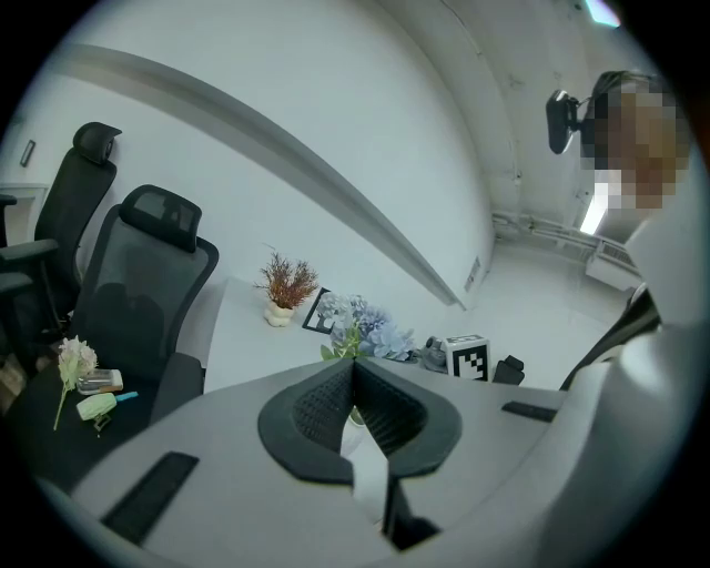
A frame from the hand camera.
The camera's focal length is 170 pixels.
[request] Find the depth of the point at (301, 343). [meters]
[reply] approximately 0.575 m
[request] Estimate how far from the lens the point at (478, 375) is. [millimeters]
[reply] approximately 165 mm
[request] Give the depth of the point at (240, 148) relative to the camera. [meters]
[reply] approximately 0.585 m
